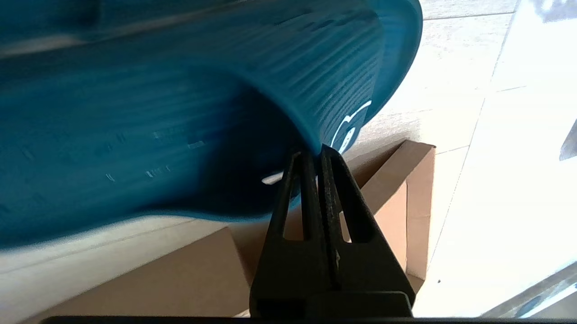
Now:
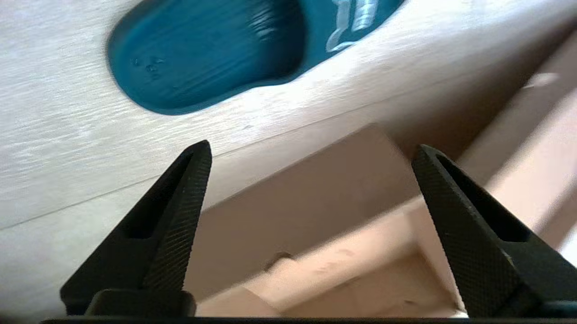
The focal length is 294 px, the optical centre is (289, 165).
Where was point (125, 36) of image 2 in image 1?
out of view
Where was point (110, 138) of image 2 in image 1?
out of view
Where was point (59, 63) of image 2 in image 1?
out of view
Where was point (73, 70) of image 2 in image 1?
out of view
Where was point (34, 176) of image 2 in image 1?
out of view
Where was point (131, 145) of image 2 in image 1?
out of view
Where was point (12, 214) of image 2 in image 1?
out of view
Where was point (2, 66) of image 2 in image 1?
out of view
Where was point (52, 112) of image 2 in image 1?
out of view
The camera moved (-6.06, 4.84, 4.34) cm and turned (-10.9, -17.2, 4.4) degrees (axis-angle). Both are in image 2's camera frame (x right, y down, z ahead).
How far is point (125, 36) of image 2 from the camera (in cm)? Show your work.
Match in image 1: out of view, so can't triangulate
Estimated depth ≈ 25.2 cm
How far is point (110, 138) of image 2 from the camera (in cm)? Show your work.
Match in image 1: out of view, so can't triangulate
Estimated depth ≈ 30.9 cm
